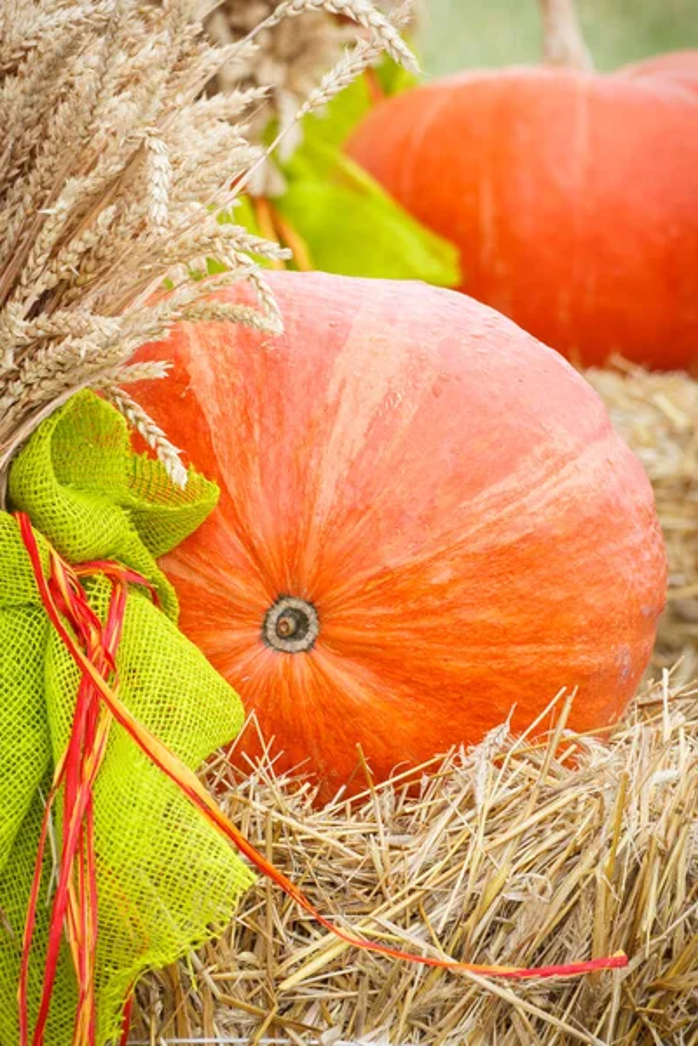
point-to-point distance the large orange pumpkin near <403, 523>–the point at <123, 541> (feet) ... 0.6
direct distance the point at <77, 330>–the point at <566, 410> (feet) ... 1.3
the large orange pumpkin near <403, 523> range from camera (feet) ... 4.6
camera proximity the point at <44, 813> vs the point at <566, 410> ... point at <44, 813>
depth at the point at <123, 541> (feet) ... 4.3
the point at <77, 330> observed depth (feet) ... 4.0
